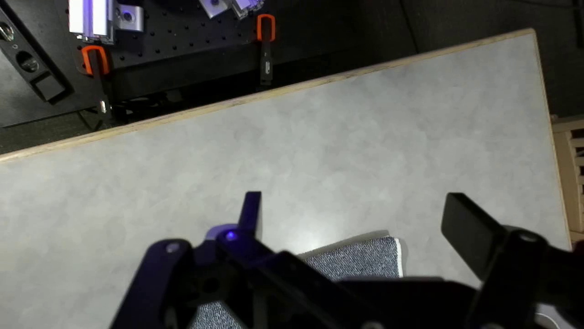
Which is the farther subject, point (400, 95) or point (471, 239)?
point (400, 95)

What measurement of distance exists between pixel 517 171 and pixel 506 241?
0.69m

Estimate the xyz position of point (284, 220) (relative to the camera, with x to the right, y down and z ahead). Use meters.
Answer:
(-0.016, 0.091, 0.555)

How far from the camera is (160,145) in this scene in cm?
50.3

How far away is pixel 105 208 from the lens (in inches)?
19.24

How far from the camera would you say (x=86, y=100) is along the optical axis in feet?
1.56

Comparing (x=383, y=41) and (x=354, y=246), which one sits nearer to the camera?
(x=354, y=246)

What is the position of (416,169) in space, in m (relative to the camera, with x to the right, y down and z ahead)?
(0.225, 0.007, 0.616)

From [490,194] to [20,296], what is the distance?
808 millimetres

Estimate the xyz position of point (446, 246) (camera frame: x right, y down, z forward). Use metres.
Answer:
(0.293, 0.155, 0.644)

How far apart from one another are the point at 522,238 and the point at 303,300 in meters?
0.08

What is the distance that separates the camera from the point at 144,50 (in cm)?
48.8

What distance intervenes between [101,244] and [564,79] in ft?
6.70

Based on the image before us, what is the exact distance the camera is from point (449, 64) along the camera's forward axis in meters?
0.62

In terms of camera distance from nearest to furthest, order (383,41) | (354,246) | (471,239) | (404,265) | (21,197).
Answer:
1. (471,239)
2. (21,197)
3. (354,246)
4. (404,265)
5. (383,41)

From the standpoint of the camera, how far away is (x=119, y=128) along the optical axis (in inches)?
19.19

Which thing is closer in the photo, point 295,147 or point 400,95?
point 295,147

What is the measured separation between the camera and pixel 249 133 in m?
0.53

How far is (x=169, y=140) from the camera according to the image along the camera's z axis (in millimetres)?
505

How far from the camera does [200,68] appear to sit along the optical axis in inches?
20.20

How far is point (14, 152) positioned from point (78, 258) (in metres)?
0.17

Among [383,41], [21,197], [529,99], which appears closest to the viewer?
[21,197]

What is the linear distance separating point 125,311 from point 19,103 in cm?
51.7
